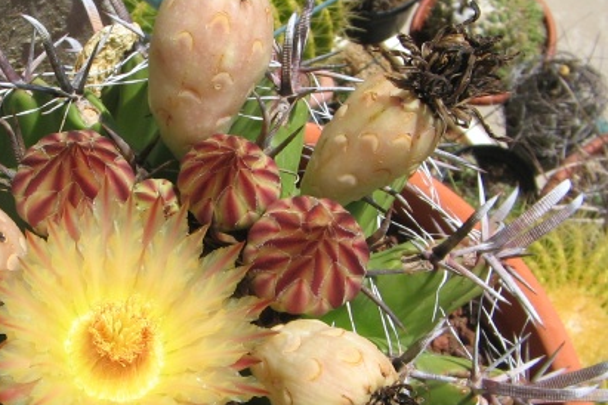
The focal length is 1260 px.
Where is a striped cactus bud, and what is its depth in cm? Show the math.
Location: (306, 256)
Endpoints: (243, 252), (367, 260)
Span in the image = sqrt((367 - 243)**2 + (260 - 252)**2) = 124 px
True span ~ 2.9 cm
Distance = focal length * true span / span in the image = 1260 * 2.9 / 124 = 29.5 cm
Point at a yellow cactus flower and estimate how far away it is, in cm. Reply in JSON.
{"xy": [123, 333], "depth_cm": 29.8}
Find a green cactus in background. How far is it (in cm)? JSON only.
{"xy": [494, 16], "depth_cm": 70.4}
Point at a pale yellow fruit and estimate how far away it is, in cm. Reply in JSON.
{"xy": [206, 58], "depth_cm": 30.0}
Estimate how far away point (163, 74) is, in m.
0.31
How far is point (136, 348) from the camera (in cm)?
29.8
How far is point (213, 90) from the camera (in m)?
0.31
